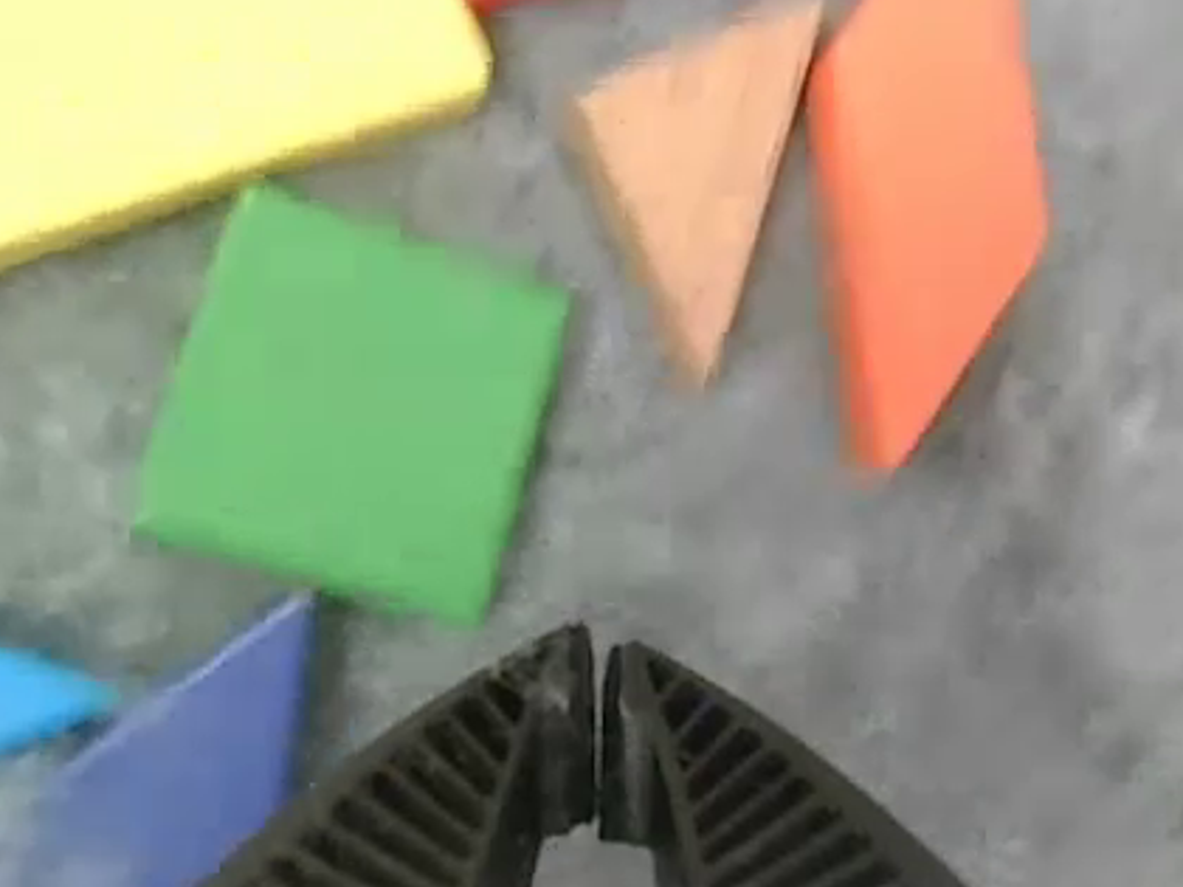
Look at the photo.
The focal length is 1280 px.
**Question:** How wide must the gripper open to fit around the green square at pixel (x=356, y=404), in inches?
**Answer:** 1.4 in

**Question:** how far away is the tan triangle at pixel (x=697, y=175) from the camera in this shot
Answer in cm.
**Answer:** 14.6 cm

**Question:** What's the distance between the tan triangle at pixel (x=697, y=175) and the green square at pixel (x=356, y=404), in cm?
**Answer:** 4.8 cm

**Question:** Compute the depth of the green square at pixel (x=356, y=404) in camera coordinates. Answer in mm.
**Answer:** 126 mm

